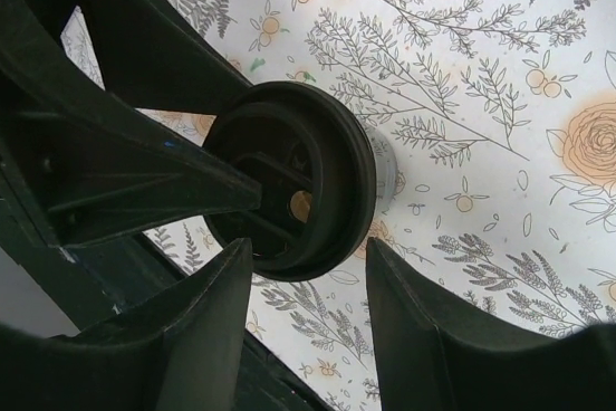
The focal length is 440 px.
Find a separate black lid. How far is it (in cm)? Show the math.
Location: (287, 135)
Opposite edges: (287, 83), (293, 279)
Span in the image = sqrt((293 - 287)^2 + (279 - 83)^2) = 196 px
True span: about 8.2 cm
Distance from the camera = focal length * true span / span in the image = 440 * 8.2 / 196 = 18.4 cm
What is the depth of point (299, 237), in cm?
17.9
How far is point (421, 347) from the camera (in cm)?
7.2
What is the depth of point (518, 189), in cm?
24.1
